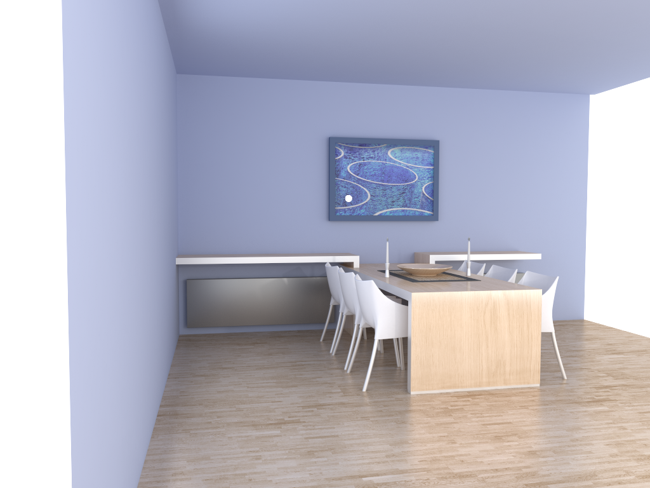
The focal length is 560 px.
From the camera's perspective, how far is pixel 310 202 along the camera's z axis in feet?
20.1

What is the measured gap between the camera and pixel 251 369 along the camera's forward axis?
15.0ft

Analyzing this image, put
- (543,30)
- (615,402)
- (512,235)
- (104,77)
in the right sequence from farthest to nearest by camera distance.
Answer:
(512,235)
(543,30)
(615,402)
(104,77)

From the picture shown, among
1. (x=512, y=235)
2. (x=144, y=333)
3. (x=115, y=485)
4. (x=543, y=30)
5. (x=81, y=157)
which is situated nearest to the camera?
(x=81, y=157)

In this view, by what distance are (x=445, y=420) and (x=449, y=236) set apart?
329 cm

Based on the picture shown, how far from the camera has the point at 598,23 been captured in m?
4.22

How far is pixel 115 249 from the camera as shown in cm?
207

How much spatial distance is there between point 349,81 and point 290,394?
3552mm

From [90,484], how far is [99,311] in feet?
1.65

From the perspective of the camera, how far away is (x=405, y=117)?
6.28 m

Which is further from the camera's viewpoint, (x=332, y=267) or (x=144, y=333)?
(x=332, y=267)

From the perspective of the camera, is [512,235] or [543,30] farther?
[512,235]

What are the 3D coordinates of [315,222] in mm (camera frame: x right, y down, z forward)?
(-100, -239, 6136)

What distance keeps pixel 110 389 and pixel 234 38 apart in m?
3.45

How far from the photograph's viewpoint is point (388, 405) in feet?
12.2

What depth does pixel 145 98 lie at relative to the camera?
305 cm

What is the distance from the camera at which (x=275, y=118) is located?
599 cm

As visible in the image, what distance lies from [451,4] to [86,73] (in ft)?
9.74

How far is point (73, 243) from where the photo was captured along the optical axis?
4.73 feet

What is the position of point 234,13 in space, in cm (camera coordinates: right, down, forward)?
(-65, -165, 404)

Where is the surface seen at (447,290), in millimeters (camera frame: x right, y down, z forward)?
(874, 334, 4026)

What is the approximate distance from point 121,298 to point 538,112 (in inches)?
227

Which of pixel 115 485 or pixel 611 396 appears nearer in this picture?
pixel 115 485
